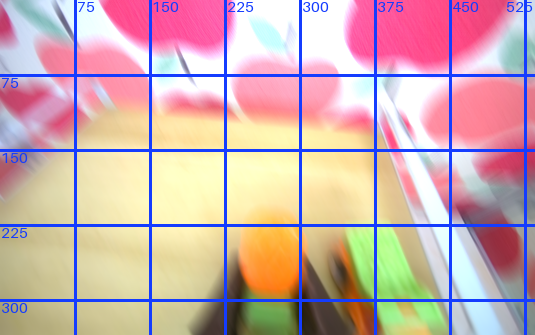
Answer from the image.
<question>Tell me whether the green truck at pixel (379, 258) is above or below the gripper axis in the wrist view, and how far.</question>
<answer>Looks like 1.0 cm up.</answer>
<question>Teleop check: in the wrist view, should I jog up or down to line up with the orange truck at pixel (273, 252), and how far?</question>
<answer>2.2 cm up in the wrist view.</answer>
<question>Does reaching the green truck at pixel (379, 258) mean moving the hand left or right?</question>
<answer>Right, that's it.</answer>
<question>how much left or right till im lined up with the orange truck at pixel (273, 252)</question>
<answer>Should be 0.2 cm right.</answer>
